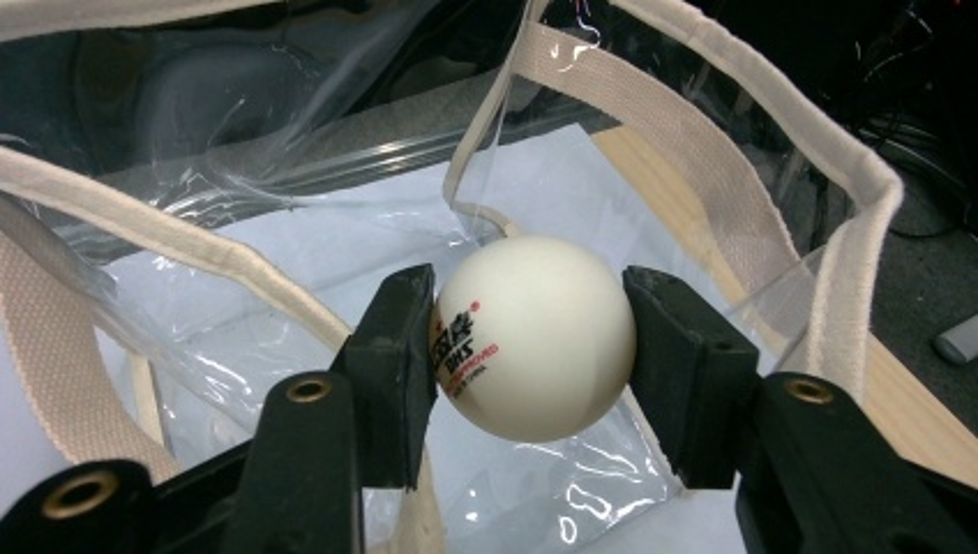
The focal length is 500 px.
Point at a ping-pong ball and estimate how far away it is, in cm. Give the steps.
Location: (531, 340)
Edge pixels: (535, 236), (535, 442)
Size in pixels = 442 − 236 = 206 px
Actual size ≈ 3.7 cm
Depth = focal length × actual size / size in pixels = 500 × 3.7 / 206 = 9.0 cm
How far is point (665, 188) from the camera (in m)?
0.40
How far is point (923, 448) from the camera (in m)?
0.31
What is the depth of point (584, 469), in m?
0.27
